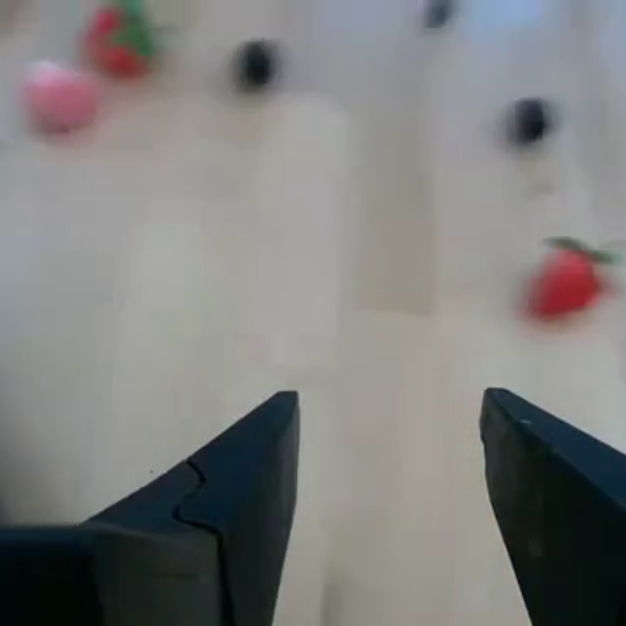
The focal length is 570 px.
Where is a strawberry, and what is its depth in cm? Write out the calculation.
Location: (569, 286)
Edges: (555, 319), (583, 246)
Apparent size = √((583 - 555)² + (319 - 246)²) = 78 px
True size ≈ 3.7 cm
Distance = focal length · true size / apparent size = 570 · 3.7 / 78 = 27.0 cm
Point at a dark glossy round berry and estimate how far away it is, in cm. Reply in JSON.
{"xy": [256, 59], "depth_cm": 30.2}
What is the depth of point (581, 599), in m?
0.063
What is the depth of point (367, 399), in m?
0.249
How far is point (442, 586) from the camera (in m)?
0.220
